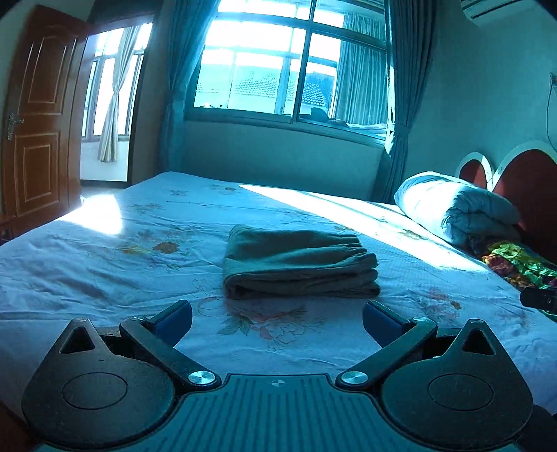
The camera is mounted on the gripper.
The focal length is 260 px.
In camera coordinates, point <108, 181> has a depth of 301.3 cm.
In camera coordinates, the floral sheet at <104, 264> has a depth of 41.0 cm.
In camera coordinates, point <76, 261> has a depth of 39.2 cm.
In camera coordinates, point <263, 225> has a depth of 74.3 cm.
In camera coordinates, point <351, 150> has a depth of 184.4 cm.
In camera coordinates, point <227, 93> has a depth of 180.3 cm.
